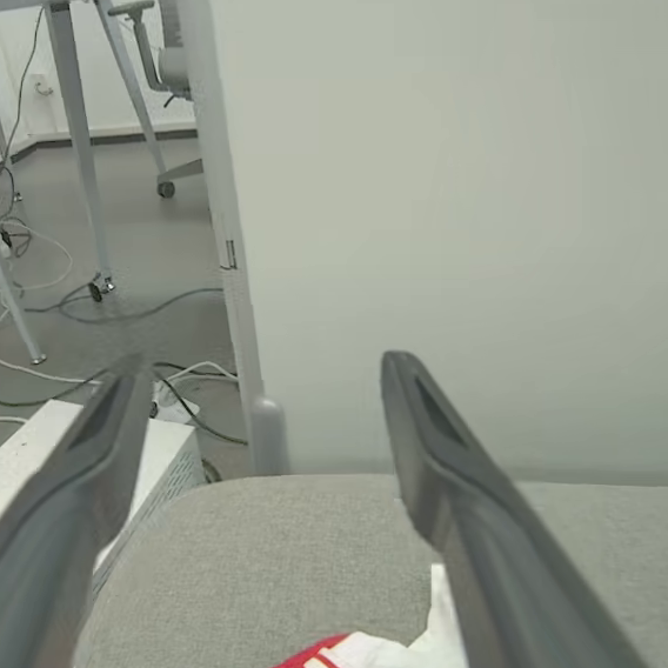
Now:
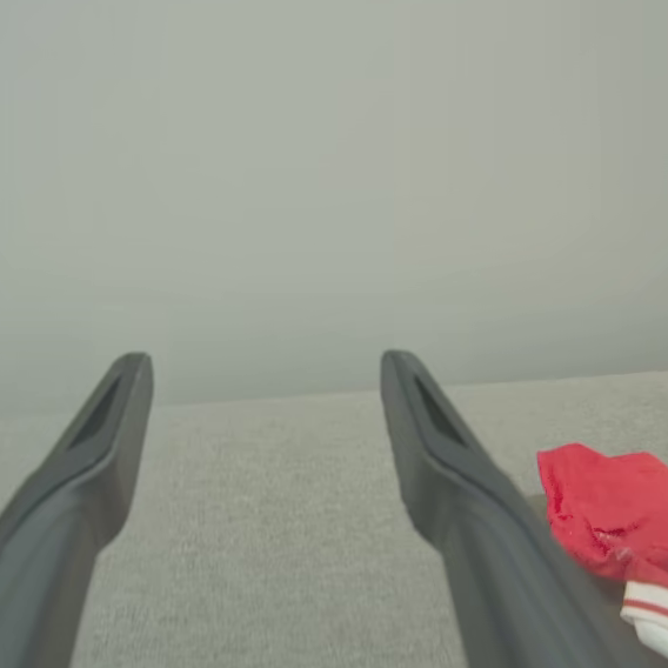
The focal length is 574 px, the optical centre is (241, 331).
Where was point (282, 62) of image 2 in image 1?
out of view
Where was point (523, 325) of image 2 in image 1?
out of view
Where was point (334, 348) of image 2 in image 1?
out of view
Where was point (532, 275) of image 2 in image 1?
out of view
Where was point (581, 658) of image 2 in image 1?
on the gripper
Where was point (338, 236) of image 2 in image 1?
out of view
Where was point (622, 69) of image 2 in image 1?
out of view
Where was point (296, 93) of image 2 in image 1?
out of view
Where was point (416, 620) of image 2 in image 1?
out of view
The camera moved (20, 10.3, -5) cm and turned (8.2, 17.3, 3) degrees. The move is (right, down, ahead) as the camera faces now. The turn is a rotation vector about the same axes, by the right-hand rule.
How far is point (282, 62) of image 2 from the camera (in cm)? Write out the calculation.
In image 1: out of view, so can't triangulate
Estimated depth ≈ 55.4 cm
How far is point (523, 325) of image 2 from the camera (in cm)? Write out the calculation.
In image 1: out of view, so can't triangulate
Estimated depth ≈ 68.9 cm
